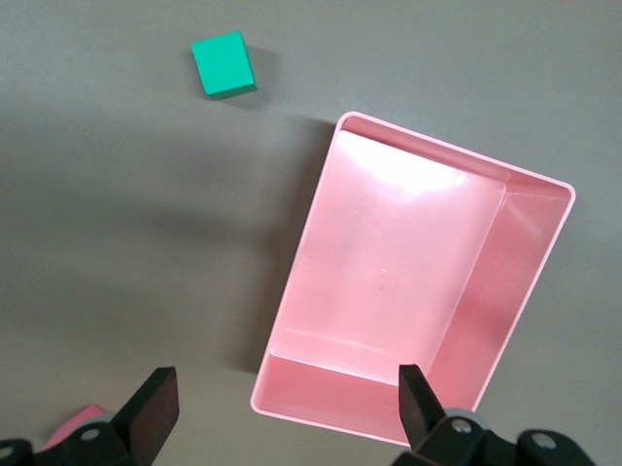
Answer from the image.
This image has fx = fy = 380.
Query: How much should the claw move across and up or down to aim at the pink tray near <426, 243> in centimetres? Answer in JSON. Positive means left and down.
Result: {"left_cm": -15.2, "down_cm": -1.5}
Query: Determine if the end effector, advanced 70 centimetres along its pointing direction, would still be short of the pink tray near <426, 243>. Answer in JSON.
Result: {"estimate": false}
